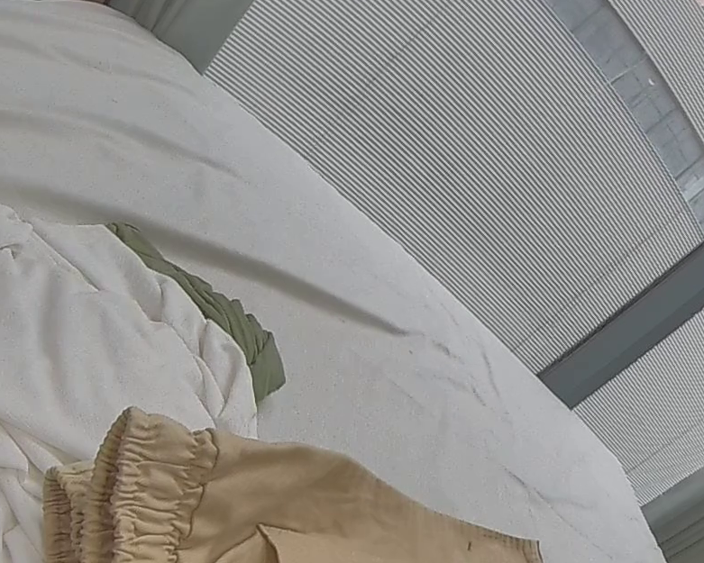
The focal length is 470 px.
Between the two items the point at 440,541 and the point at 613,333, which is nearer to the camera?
the point at 440,541

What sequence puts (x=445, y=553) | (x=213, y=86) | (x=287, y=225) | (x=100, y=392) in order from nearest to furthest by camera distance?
(x=100, y=392)
(x=445, y=553)
(x=287, y=225)
(x=213, y=86)

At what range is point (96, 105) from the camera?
20.52 inches

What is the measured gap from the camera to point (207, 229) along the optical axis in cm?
47.1

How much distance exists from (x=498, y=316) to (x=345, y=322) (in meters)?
0.94

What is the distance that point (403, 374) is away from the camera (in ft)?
1.80

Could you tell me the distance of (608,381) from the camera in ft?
4.51

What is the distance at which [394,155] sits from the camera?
121.2 cm

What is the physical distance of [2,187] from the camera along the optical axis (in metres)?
0.30

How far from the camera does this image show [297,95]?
116.0 centimetres

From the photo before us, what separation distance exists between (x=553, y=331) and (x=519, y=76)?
2.430 feet

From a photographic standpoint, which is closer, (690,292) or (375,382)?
(375,382)

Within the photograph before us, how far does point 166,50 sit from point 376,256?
62.0 cm

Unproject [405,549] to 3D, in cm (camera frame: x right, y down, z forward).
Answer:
(3.6, 18.0, 28.0)

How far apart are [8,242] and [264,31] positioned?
104.2 centimetres

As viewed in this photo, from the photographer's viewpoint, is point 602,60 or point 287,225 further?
point 602,60

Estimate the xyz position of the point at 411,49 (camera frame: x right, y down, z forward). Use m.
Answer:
(0.133, -0.567, 1.136)

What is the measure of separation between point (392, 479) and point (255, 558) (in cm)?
22.7

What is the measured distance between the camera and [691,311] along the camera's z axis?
1.21 meters

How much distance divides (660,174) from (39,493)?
4.978ft

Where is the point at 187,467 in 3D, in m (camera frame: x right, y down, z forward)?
(-0.054, 0.056, 0.136)

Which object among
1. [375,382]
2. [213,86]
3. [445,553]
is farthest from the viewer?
[213,86]

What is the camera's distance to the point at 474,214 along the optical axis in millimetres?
1265
